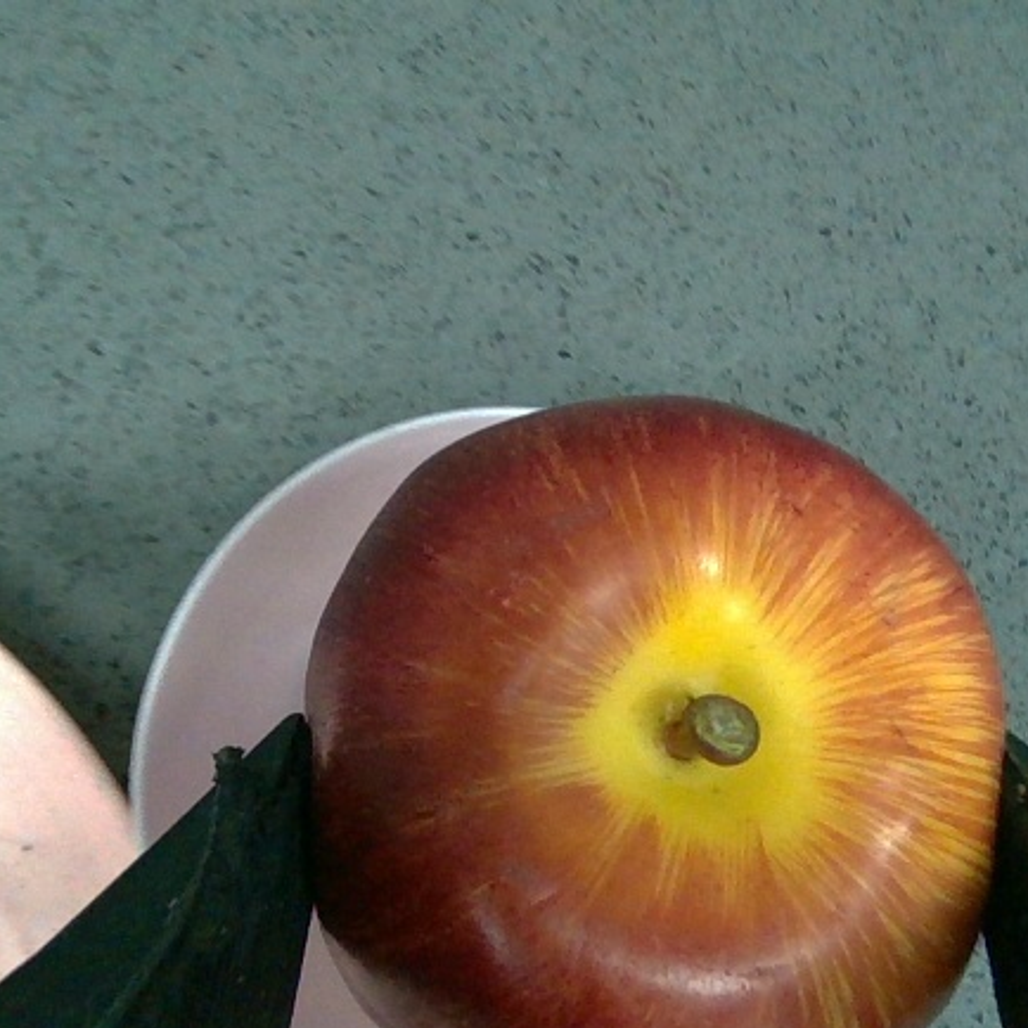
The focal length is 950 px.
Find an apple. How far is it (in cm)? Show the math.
Location: (654, 704)
Edges: (316, 767), (1000, 767)
Apparent size = 1000 - 316 = 684 px
Physical size: about 6.4 cm
Depth = focal length * physical size / apparent size = 950 * 6.4 / 684 = 8.9 cm
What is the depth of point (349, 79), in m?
0.228
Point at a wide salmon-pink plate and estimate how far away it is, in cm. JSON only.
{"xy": [223, 652], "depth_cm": 14.9}
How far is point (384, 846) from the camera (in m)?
0.083
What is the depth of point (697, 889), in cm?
7.9
